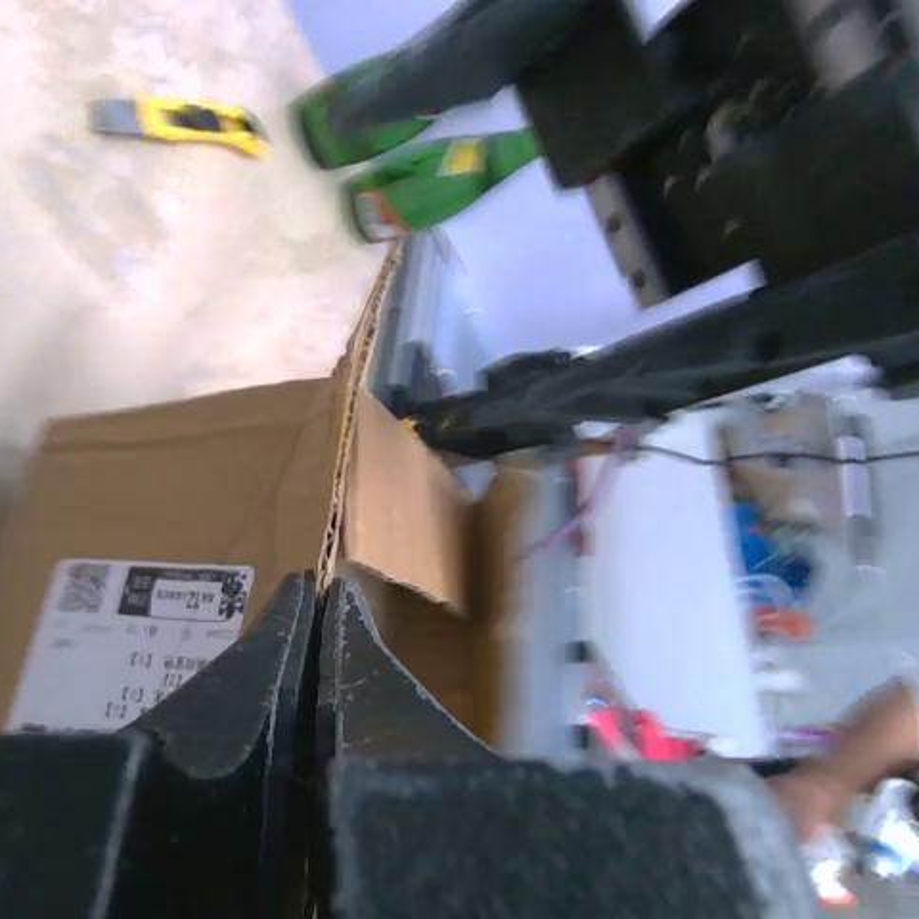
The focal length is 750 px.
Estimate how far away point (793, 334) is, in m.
0.178
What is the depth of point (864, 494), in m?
0.746
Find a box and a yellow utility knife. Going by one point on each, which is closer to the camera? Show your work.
Box: at (161, 517), depth ≈ 20.4 cm
Yellow utility knife: at (144, 115), depth ≈ 41.1 cm
Depths: 20.4 < 41.1
Answer: box
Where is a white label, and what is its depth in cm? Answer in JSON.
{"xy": [127, 630], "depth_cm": 19.6}
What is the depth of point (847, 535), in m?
0.775
